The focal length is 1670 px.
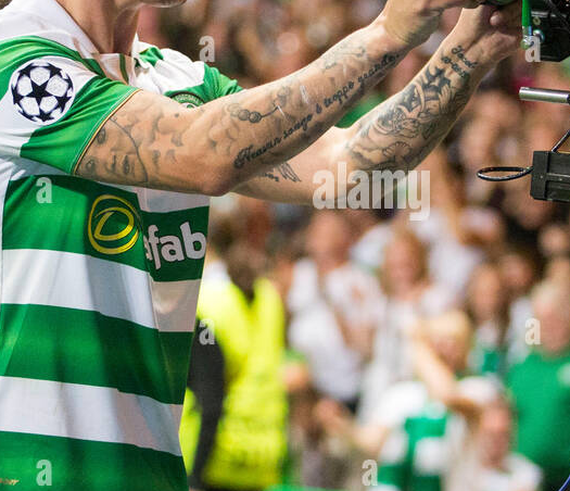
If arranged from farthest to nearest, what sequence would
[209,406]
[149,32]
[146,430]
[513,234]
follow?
[149,32]
[513,234]
[209,406]
[146,430]

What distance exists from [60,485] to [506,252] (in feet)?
15.8

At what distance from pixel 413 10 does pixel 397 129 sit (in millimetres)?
379

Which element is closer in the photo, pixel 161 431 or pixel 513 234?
pixel 161 431

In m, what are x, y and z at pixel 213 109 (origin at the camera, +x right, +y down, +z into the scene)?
(-0.11, -0.20, 2.52)

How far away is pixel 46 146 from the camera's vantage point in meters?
2.57

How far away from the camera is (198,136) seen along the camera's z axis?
8.18 ft

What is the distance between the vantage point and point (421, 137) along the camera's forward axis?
2.81 meters

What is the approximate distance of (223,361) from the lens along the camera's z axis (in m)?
6.51

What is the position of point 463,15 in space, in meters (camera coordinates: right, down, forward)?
(0.30, -0.38, 2.76)

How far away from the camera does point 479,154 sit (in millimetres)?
7759

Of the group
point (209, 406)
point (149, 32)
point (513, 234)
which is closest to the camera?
point (209, 406)

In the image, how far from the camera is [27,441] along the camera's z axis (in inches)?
103

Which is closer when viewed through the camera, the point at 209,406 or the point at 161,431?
the point at 161,431

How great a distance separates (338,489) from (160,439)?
452 cm

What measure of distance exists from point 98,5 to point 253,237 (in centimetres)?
463

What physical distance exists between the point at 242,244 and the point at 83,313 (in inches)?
184

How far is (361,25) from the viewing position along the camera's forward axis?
8.81 m

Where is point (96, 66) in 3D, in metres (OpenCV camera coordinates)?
(-0.31, -0.29, 2.72)

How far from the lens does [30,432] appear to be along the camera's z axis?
8.62ft

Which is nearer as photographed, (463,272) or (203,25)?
(463,272)

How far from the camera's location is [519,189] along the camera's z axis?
7.78 metres

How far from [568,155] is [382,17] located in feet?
1.19
